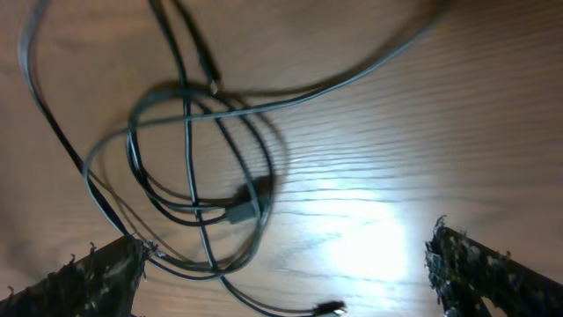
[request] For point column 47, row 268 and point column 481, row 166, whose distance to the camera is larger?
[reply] point column 47, row 268
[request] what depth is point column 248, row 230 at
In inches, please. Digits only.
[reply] 10.2
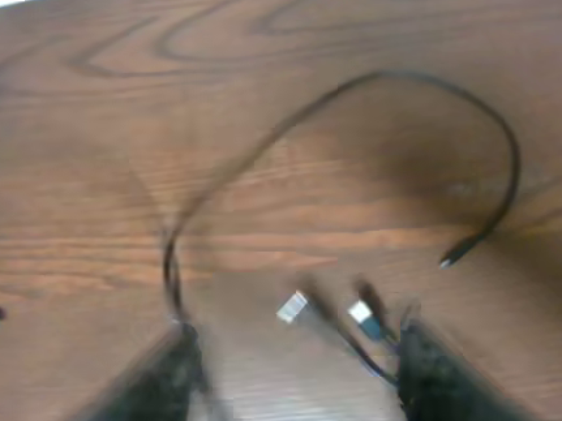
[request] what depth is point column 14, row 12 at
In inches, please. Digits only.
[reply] 19.6
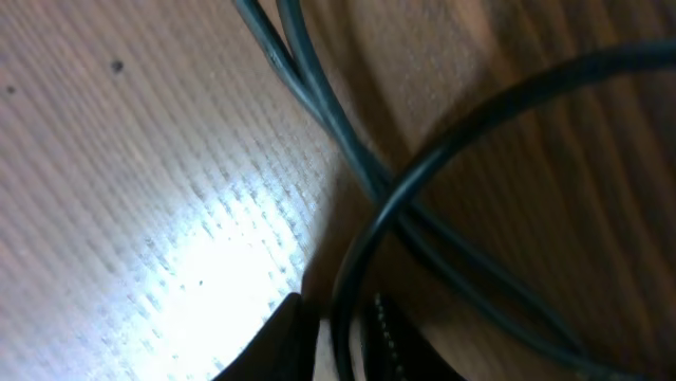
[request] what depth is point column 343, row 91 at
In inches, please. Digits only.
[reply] 3.4
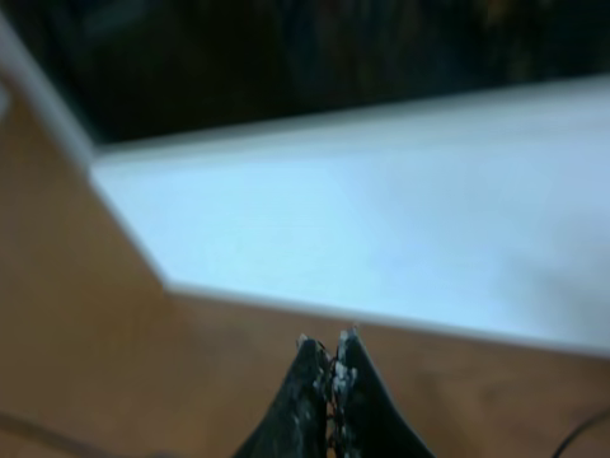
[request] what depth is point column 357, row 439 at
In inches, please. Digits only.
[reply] 2.2
